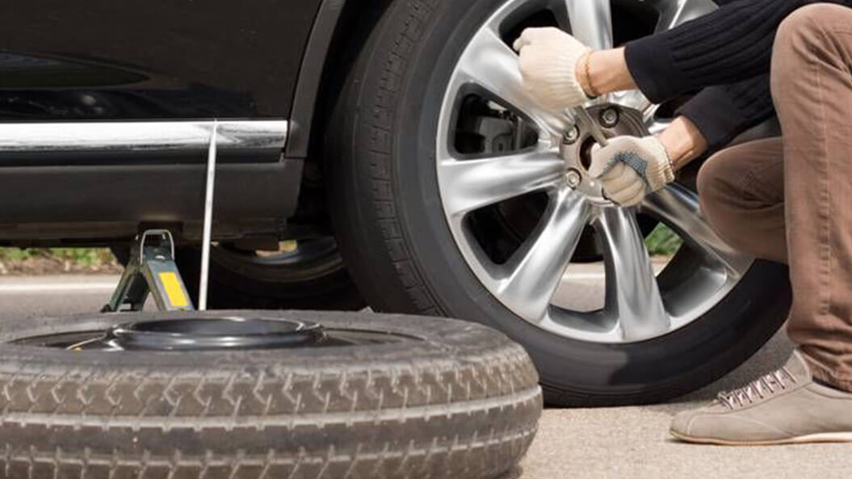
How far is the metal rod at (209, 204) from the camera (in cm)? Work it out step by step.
Edges: (213, 122), (202, 310)
Actual span ~ 32.0 cm
Span in pixels = sqrt((213 - 202)**2 + (310 - 122)**2) = 188 px
Focal length ~ 1760 px
Depth = focal length * actual span / span in pixels = 1760 * 32.0 / 188 = 299.6 cm
